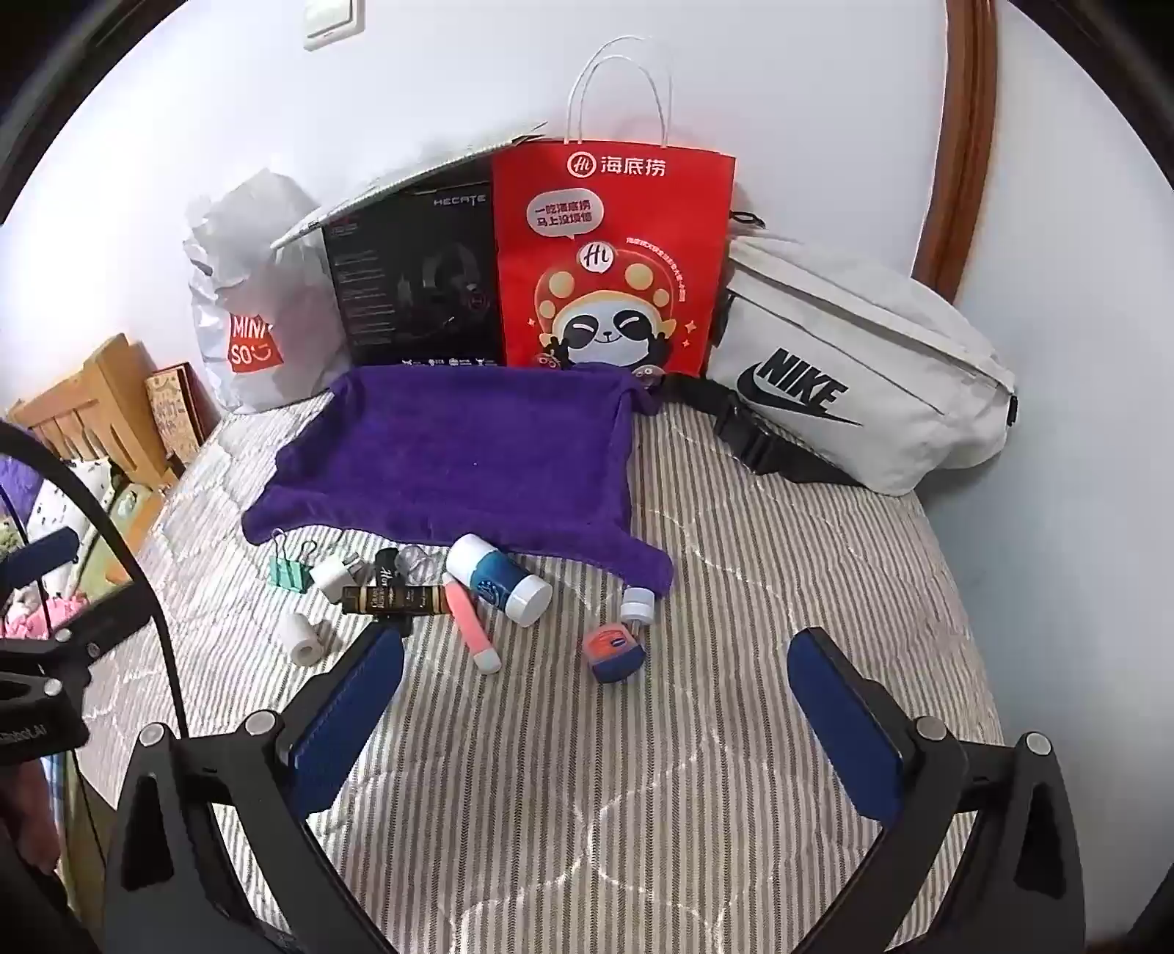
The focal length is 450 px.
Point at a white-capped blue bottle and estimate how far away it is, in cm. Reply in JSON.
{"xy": [475, 561], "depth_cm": 31.0}
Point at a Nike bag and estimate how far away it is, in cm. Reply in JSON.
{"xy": [845, 352], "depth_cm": 36.3}
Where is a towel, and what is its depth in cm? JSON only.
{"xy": [515, 459], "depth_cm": 42.4}
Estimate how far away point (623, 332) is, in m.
0.46
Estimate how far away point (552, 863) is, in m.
0.20
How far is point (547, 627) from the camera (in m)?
0.32
